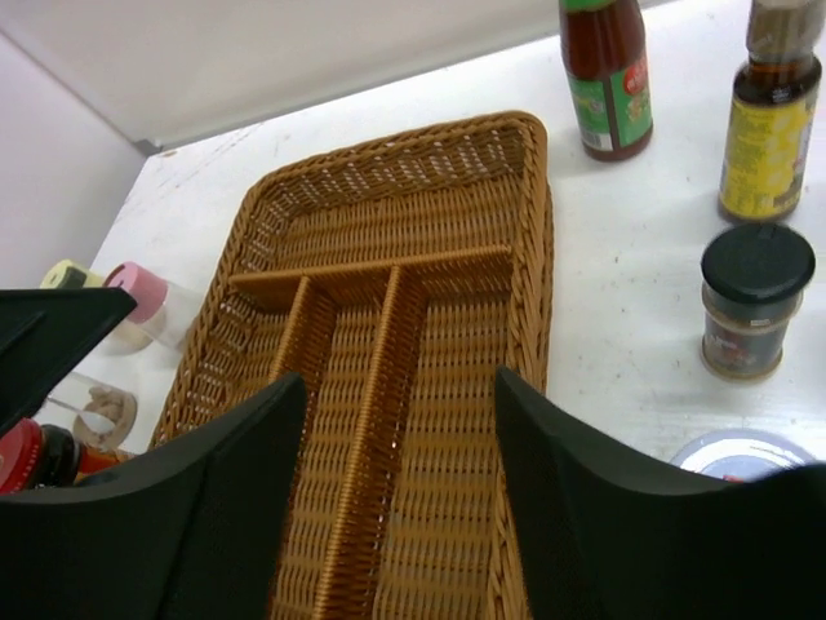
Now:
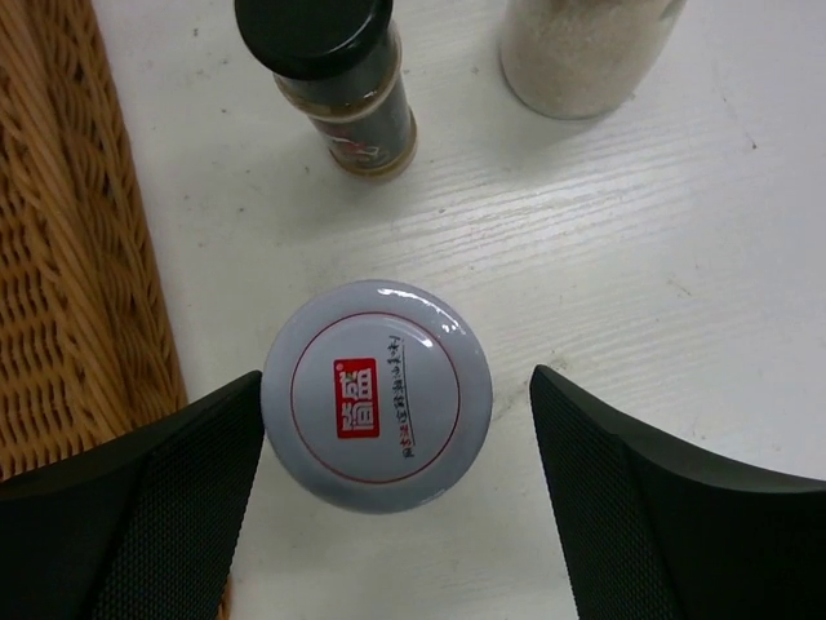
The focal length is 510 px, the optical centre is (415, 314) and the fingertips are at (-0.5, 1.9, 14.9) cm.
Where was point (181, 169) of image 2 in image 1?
[581, 340]
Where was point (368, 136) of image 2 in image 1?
[751, 348]
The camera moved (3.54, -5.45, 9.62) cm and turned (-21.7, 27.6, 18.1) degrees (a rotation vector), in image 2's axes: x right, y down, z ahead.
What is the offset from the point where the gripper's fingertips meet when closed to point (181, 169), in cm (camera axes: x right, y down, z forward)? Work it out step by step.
Same point in image 1: (581, 340)
Lens distortion: small
Corrected for the turn = (581, 340) rotated by (21.7, -27.6, -18.1) degrees = (300, 127)
Parallax in x = 300 − 181 = 119 px
Pixels from centre = 300 − 415 = -115 px
Depth = (focal length × move right − pixels from centre × move ahead) ÷ parallax = (510 × 3.54 − (-115) × 9.62) ÷ 119 = (1805.4 − (-1106.3)) ÷ 119 = 2911.7 ÷ 119 = 24.5 cm
Right of the camera ≈ -11.4 cm
Down from the camera ≈ -7.0 cm
From the fingertips = (right, down, depth) − fingertips = (-11.4, -7.0, 24.5) − (-0.5, 1.9, 14.9) = (-10.9, -8.9, 9.6) cm
If I closed now, would that point be between the fingertips? no
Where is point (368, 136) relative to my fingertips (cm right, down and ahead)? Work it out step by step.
Same point in image 1: (751, 348)
Lens distortion: too large to triangulate
Depth by eye ≈ 17.9 cm
Right of the camera = (x − centre x) × depth ÷ focal length = (368 − 415) × 17.9 ÷ 510 = -1.6 cm
Down from the camera = (y − centre y) × depth ÷ focal length = (136 − 314) × 17.9 ÷ 510 = -6.2 cm
From the fingertips = (right, down, depth) − fingertips = (-1.6, -6.2, 17.9) − (-0.5, 1.9, 14.9) = (-1.1, -8.1, 3.0) cm
If I closed now, would that point be between the fingertips? no
